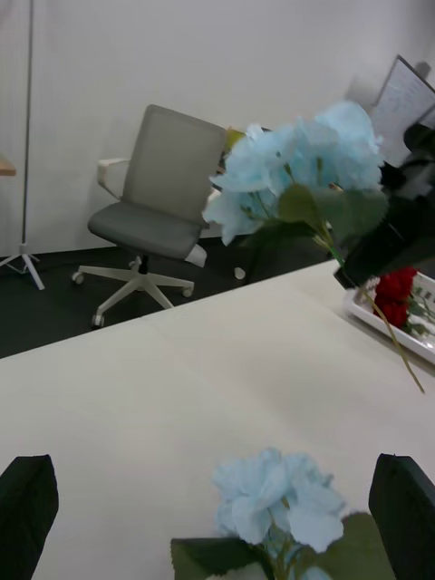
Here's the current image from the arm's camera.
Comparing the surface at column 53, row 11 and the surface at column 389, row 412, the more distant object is the surface at column 53, row 11.
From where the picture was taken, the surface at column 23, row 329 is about one hundred fifty-one centimetres away.
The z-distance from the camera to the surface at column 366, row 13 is two hundred eighty-five centimetres.
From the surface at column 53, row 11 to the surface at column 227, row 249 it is one hundred eighty-seven centimetres.
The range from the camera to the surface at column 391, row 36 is three hundred twenty-three centimetres.
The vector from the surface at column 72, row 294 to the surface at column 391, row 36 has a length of three hundred sixty-one centimetres.
